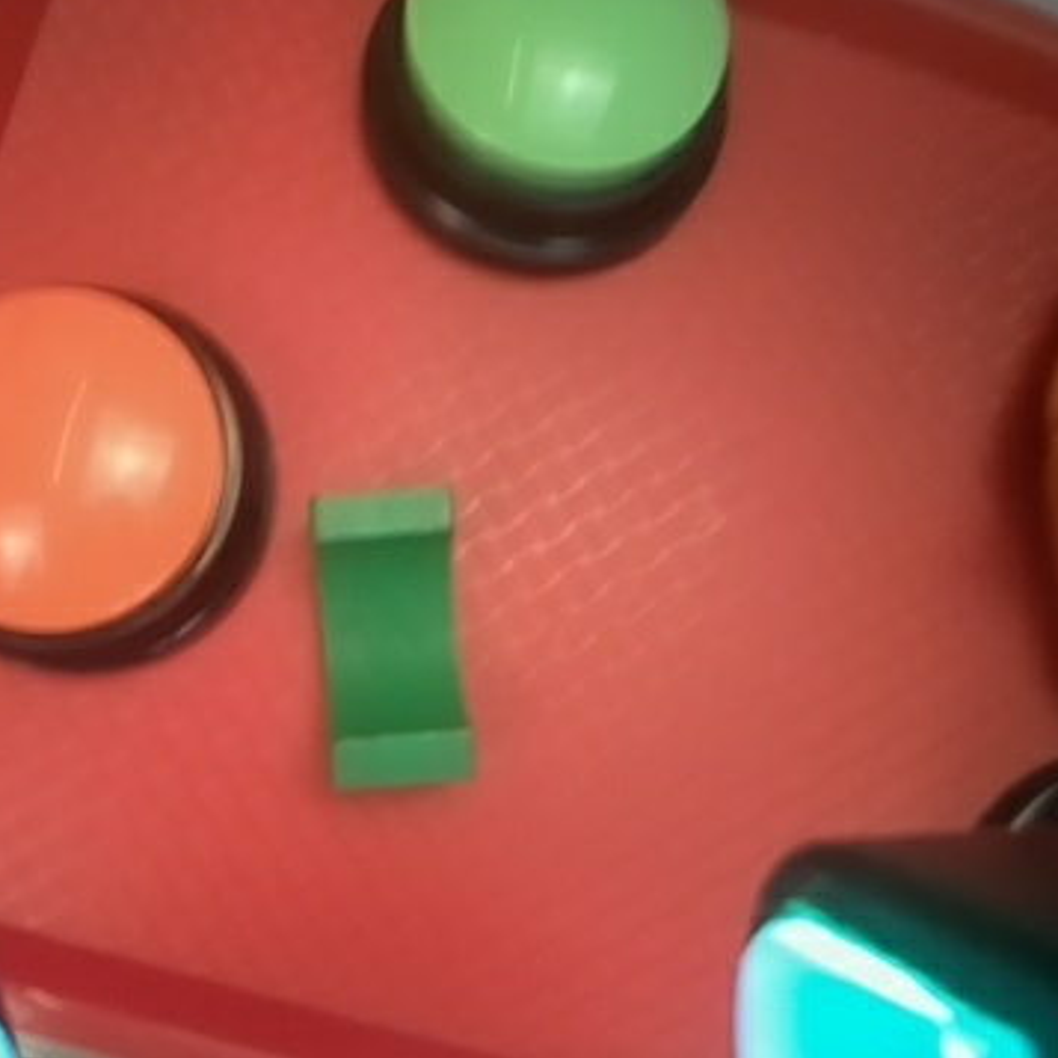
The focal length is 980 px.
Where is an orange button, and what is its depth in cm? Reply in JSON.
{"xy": [57, 454], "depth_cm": 19.8}
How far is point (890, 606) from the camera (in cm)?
23.6
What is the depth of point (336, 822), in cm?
22.8
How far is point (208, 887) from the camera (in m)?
0.226
